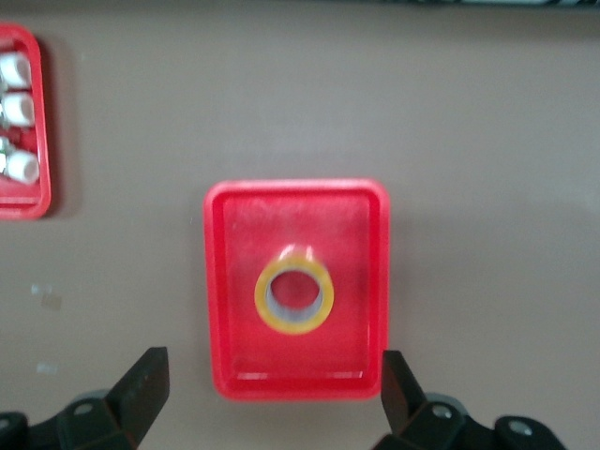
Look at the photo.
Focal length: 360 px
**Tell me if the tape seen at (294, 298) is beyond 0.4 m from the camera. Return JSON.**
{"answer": true}

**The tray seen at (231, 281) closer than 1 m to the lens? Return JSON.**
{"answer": true}

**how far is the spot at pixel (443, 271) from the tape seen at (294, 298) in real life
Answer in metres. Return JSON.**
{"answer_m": 0.23}

